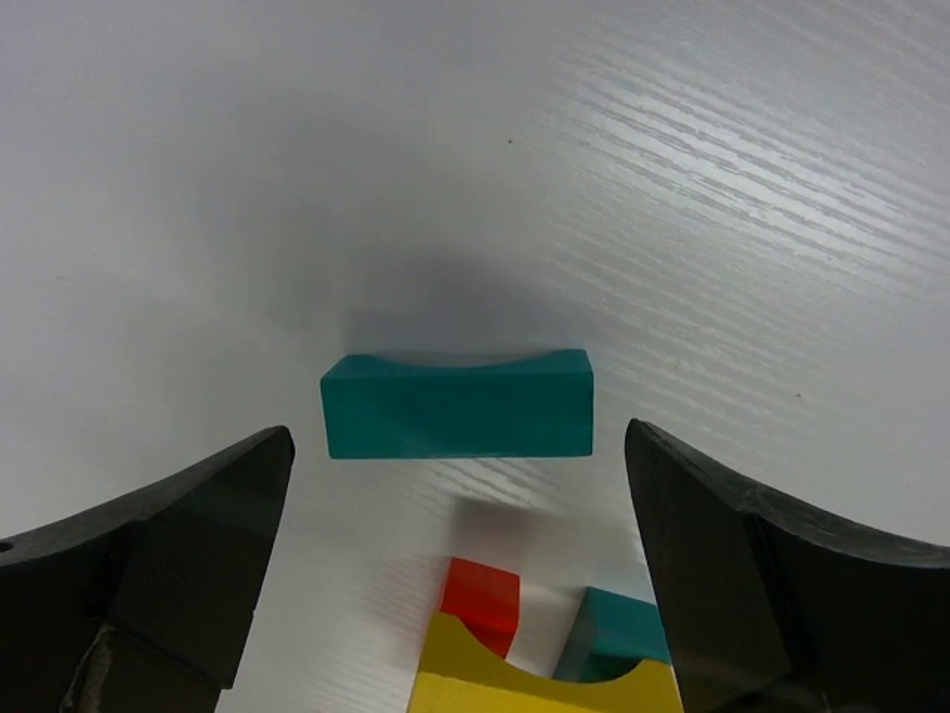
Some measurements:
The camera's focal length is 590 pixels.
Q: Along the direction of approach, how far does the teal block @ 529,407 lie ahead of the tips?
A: roughly 1.2 centimeters
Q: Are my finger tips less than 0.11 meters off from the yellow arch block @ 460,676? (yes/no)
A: yes
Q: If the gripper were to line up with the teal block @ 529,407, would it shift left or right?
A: right
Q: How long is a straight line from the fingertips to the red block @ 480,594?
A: roughly 6.8 centimeters
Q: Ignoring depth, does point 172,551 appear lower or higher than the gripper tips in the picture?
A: lower
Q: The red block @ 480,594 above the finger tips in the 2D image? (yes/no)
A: no
